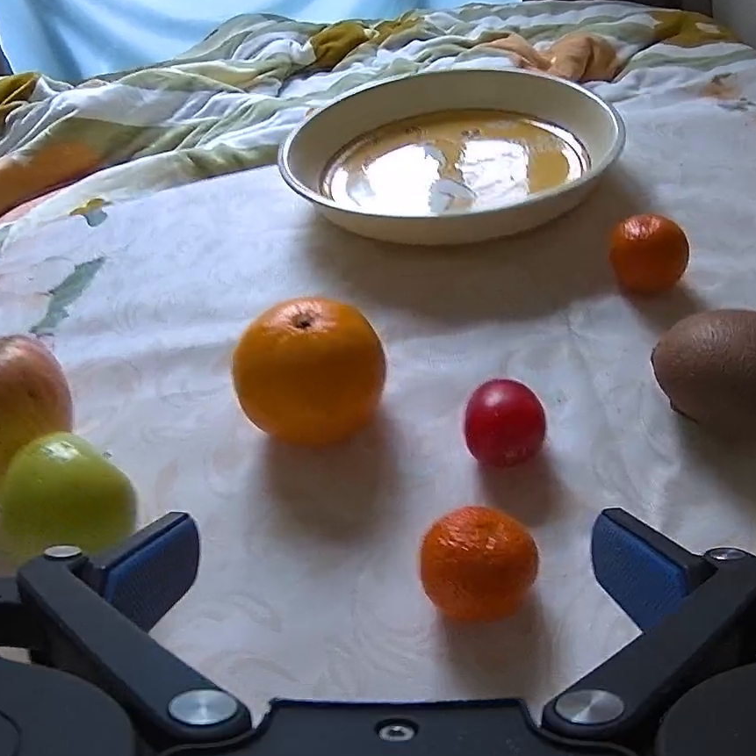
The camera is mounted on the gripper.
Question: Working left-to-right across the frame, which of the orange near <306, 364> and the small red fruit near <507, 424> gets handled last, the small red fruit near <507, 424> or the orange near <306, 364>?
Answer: The small red fruit.

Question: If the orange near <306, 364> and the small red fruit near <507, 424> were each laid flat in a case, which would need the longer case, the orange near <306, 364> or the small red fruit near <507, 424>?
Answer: The orange.

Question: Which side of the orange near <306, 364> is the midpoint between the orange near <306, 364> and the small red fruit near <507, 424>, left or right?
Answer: Right.

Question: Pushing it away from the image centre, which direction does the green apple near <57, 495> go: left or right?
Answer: Left.

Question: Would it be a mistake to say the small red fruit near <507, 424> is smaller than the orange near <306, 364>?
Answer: No.

